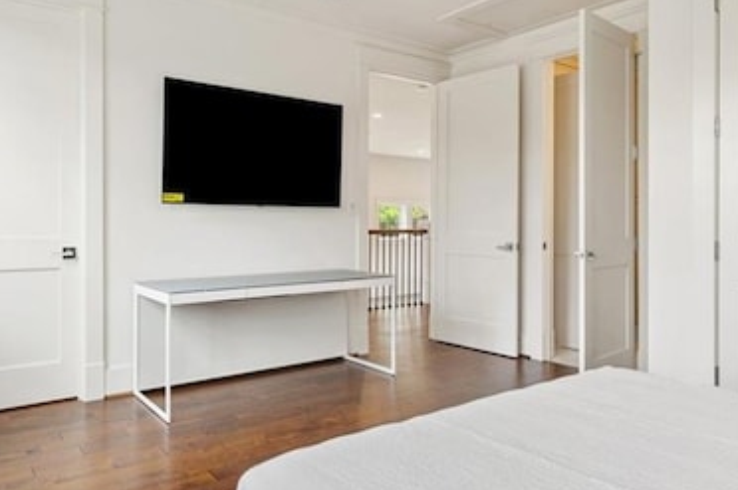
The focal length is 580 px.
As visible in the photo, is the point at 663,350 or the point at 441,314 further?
the point at 441,314

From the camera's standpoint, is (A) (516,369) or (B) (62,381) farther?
(A) (516,369)

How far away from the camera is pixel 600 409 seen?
1676 mm

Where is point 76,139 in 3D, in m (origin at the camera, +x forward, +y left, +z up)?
(3.42, 1.76, 0.63)

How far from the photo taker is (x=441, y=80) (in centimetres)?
530

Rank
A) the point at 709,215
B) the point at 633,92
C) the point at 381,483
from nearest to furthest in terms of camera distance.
the point at 381,483
the point at 709,215
the point at 633,92

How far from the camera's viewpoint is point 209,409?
3403 millimetres

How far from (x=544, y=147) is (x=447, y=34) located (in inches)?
48.9

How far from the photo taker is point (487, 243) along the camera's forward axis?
16.2 feet

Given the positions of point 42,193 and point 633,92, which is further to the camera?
point 633,92

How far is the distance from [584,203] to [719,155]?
663mm

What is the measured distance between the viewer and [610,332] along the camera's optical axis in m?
4.02

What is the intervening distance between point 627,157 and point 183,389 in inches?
136

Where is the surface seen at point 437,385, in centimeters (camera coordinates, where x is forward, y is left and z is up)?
(397, -45, -94)

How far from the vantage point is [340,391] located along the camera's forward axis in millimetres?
3797

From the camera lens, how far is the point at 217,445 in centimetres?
288

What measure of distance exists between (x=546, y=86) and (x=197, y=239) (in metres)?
2.93

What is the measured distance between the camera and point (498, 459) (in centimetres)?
133

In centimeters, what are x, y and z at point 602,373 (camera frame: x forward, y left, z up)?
(206, -80, -44)

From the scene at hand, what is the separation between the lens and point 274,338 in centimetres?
427

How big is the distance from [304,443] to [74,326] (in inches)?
64.5

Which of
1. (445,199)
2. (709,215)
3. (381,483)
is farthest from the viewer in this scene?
(445,199)

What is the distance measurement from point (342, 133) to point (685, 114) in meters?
2.39
